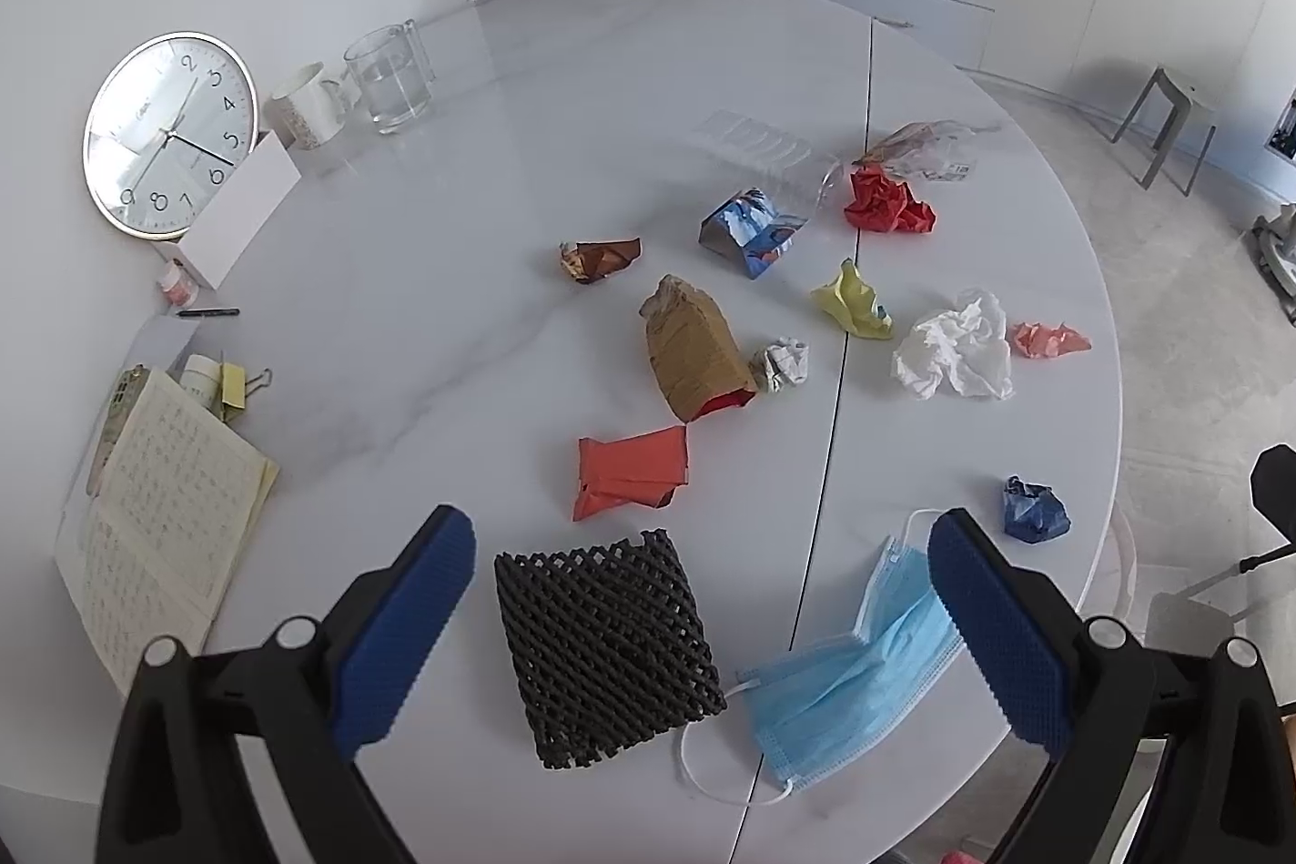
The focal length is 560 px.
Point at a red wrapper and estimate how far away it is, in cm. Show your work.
Position in the image: (631, 472)
Endpoints: (579, 479), (687, 465)
Apparent span = sqrt((687 - 579)^2 + (479 - 465)^2) = 109 px
True span: about 6.7 cm
Distance from the camera = focal length * true span / apparent span = 560 * 6.7 / 109 = 34.4 cm
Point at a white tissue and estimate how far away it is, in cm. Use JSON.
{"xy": [956, 348], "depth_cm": 38.2}
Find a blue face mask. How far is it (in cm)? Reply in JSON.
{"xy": [847, 683], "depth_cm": 24.7}
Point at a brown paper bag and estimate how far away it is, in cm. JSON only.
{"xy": [693, 350], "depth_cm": 34.6}
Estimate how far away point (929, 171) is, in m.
0.464
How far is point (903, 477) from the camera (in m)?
0.339
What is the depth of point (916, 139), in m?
0.459
